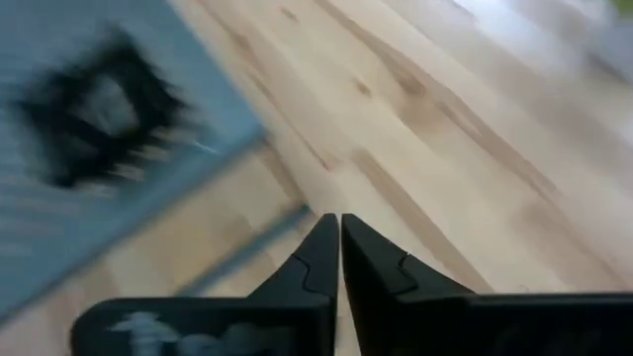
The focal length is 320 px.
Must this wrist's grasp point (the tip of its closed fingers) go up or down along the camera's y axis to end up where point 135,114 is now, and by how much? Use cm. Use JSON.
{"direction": "up", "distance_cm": 4.9}

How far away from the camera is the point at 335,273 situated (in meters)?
0.067

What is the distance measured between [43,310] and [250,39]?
36.4 centimetres

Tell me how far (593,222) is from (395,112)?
0.655ft

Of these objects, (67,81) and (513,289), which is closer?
(67,81)

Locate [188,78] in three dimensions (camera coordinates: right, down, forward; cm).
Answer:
(-7.0, -5.4, 17.7)

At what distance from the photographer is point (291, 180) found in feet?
1.023

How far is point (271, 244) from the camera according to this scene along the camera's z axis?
291 millimetres

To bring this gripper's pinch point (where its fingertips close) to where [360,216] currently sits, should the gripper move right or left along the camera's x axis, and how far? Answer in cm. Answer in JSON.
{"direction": "right", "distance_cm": 3.0}

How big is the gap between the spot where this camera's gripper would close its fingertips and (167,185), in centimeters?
9.7

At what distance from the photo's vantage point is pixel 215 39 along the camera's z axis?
1.337 feet

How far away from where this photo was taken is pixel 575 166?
0.970ft

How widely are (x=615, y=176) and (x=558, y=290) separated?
12.4 cm

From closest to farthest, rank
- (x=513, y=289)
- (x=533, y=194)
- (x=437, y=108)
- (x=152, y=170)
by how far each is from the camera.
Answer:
(x=152, y=170), (x=513, y=289), (x=533, y=194), (x=437, y=108)

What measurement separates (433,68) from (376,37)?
75mm

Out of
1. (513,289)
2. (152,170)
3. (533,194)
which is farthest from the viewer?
(533,194)

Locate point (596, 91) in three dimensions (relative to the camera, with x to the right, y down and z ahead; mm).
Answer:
(280, -85, 318)

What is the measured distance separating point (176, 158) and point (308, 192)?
0.159 metres

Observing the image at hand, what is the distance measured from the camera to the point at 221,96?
0.169m

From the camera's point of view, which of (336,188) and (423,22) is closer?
(336,188)

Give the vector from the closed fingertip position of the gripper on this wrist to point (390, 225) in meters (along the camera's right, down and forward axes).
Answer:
(0.056, 0.026, 0.180)

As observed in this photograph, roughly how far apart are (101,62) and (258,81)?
0.700ft

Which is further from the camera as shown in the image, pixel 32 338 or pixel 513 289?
pixel 32 338

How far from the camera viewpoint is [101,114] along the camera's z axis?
15.8 cm

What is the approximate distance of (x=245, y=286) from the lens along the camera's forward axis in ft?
0.925

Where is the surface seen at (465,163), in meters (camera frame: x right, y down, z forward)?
(0.144, -0.013, 0.310)

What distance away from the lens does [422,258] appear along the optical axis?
271 millimetres
